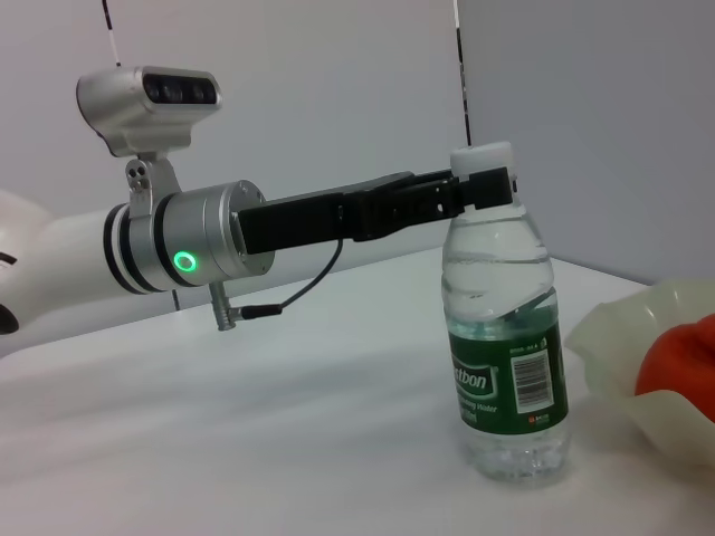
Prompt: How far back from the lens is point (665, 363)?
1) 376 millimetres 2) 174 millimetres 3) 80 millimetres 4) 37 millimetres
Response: 1) 376 millimetres

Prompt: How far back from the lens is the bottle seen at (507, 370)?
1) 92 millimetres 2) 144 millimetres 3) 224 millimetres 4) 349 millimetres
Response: 4) 349 millimetres

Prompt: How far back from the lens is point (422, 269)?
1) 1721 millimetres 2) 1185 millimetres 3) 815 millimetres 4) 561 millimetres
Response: 3) 815 millimetres

